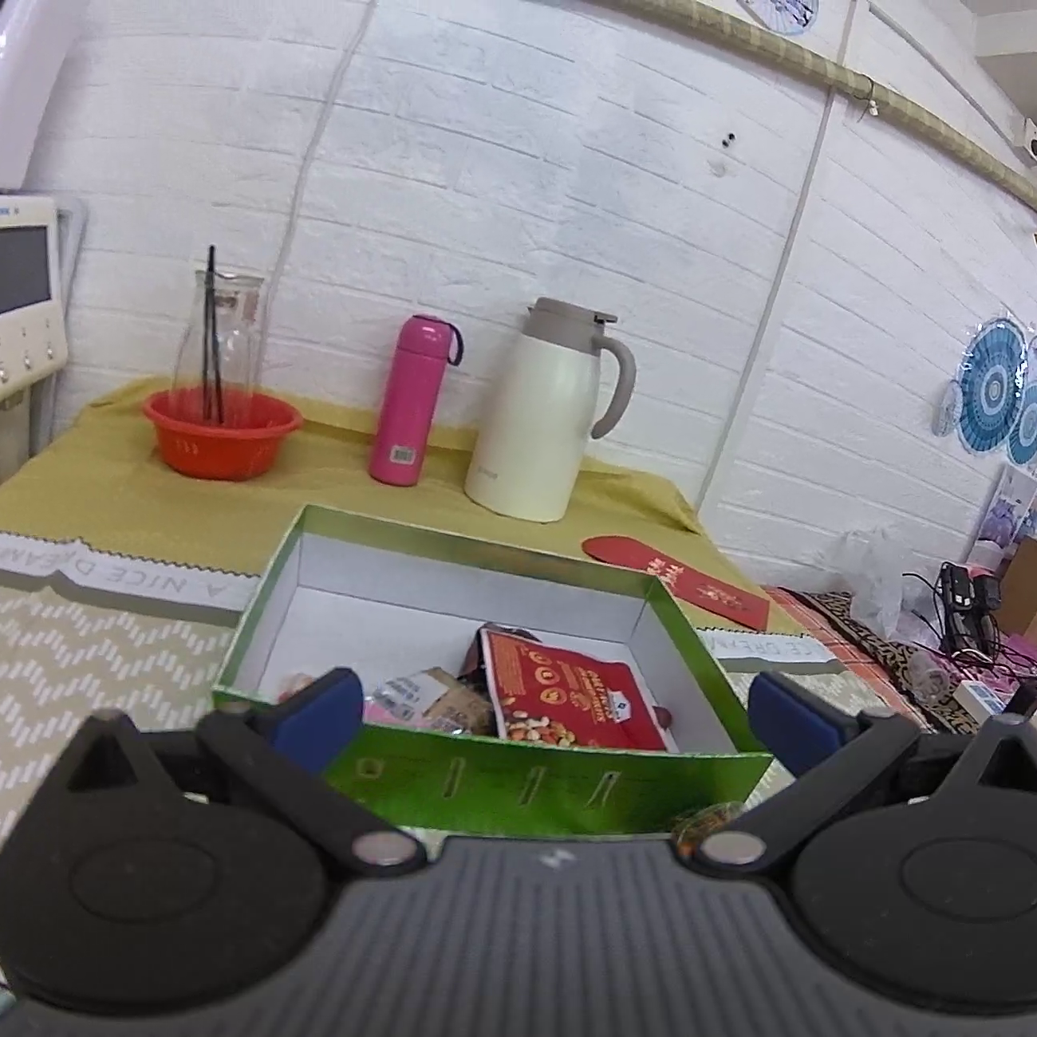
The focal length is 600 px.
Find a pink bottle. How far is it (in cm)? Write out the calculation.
Pixel: (412, 400)
Endpoints: (385, 483), (439, 319)
Apparent span = √((439 − 385)² + (483 − 319)²) = 173 px
Physical span ≈ 20.1 cm
Distance from the camera = focal length × physical span ÷ apparent span = 600 × 20.1 ÷ 173 = 69.7 cm
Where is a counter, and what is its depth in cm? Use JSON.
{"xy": [105, 495], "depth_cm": 42.5}
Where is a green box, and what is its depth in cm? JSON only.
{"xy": [544, 786], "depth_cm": 26.0}
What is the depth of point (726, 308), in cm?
80.0
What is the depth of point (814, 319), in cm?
84.2
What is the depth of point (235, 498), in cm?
51.0
